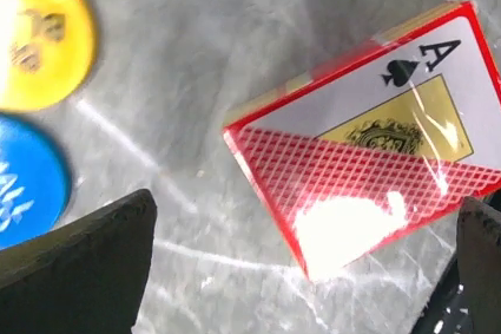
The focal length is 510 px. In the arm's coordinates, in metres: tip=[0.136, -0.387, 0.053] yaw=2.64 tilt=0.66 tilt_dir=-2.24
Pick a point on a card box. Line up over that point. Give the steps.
Card box: pixel (378, 135)
Where the gripper would land: (300, 179)
Error right in the image ≈ 0.027 m
Error up in the image ≈ 0.015 m
Image right, in the arm's axes = (cos(yaw), sin(yaw)) = (cos(2.64), sin(2.64)) = (-0.877, 0.481)
Image up, in the arm's axes = (-sin(yaw), cos(yaw)) = (-0.481, -0.877)
Move = error right × image right + error up × image up = 0.027 × (-0.877, 0.481) + 0.015 × (-0.481, -0.877) = (-0.031, 0.000) m
Goal = tip + move = (0.136, -0.387) + (-0.031, 0.000) = (0.105, -0.387) m
Distance to move = √((-0.031)² + 0.000²) = 0.031 m
Lined up to begin with (within 0.02 m)? 0.031 ≥ 0.02, so no
